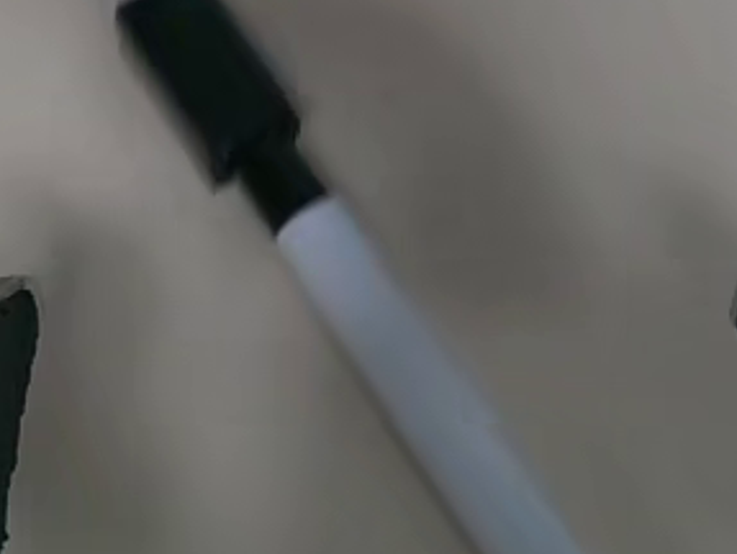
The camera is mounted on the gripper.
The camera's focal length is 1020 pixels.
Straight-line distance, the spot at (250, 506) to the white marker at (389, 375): 0.02 m.
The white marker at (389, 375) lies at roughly 0.11 m from the camera.
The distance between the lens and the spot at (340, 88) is 0.12 m.
